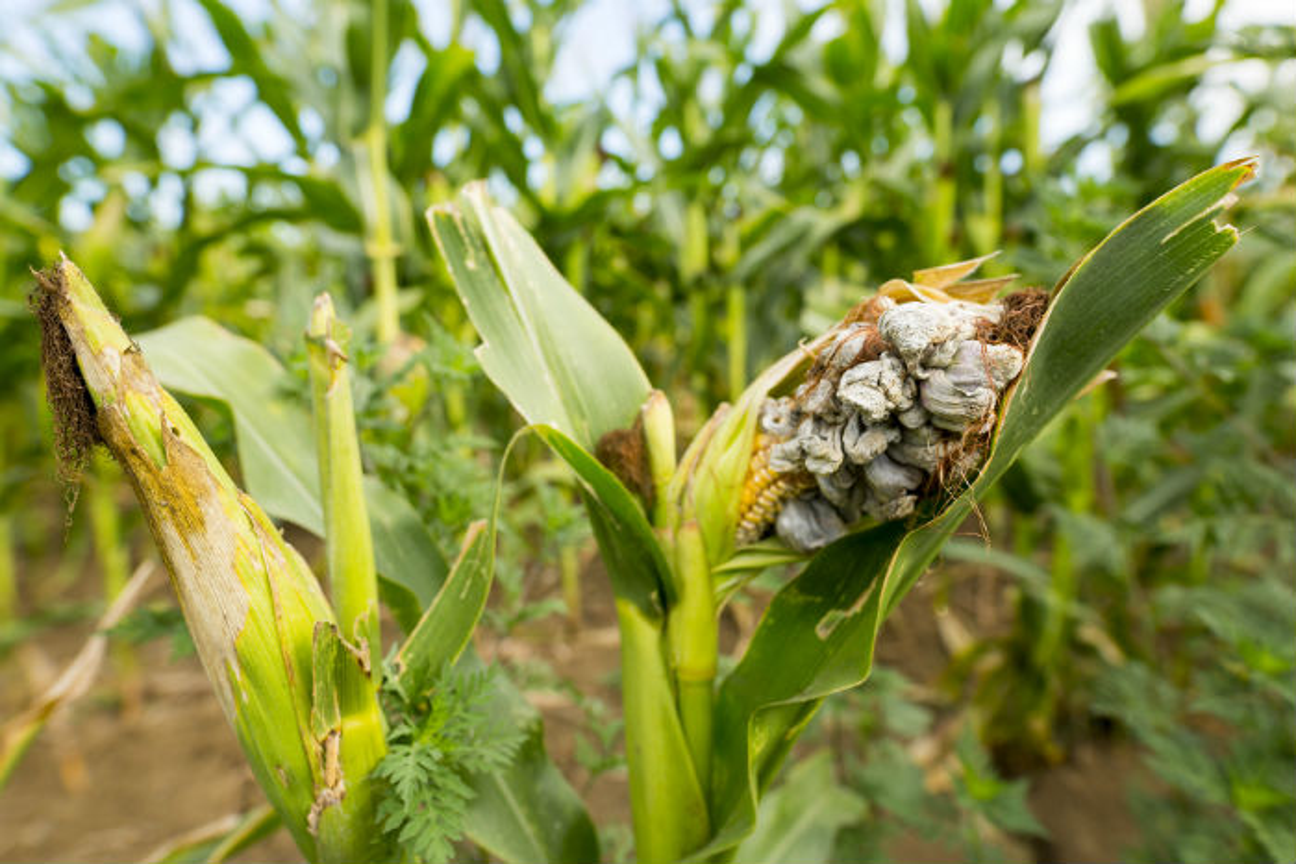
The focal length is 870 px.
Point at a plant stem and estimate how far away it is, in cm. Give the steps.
Pixel: (341, 483)
Edges: (323, 295), (374, 683)
Size in the image = √((374 - 323)² + (683 - 295)²) = 391 px
Actual size ≈ 15.2 cm
Distance = focal length × actual size / size in the image = 870 × 15.2 / 391 = 33.8 cm
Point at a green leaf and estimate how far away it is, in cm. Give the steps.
Pixel: (898, 554)
Edges: (704, 853), (1248, 160)
Size in the image = √((1248 - 704)² + (853 - 160)²) = 881 px
Actual size ≈ 33.8 cm
Distance = focal length × actual size / size in the image = 870 × 33.8 / 881 = 33.4 cm
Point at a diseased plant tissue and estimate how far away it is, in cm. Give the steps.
Pixel: (889, 409)
Edges: (741, 543), (1030, 291)
Size in the image = √((1030 - 741)² + (543 - 291)²) = 383 px
Actual size ≈ 13.4 cm
Distance = focal length × actual size / size in the image = 870 × 13.4 / 383 = 30.4 cm
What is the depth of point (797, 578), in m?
0.375
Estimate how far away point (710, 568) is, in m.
0.373
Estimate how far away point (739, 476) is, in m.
0.353
